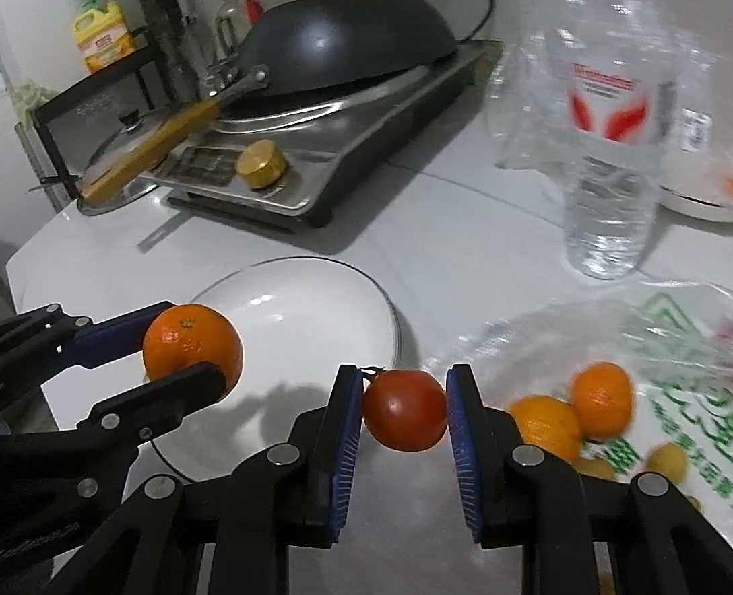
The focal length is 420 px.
Prompt: Find the depth of pixel (587,118). A rough figure will do.
Response: 201 mm

Prompt: How far is the flattened plastic bag at (711,433) from where the picture was taken? A rough figure will do.
Response: 167 mm

Prompt: What's the as-the-crow-flies distance from pixel (680,42) to the tomato at (405,409)? A rough figure will do.
Response: 340 mm

